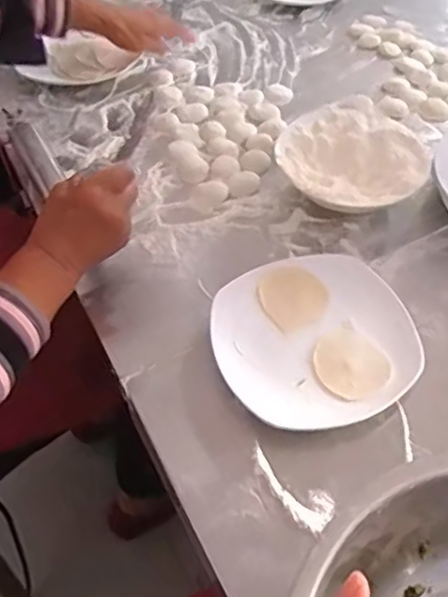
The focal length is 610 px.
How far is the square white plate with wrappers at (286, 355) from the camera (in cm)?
57.1
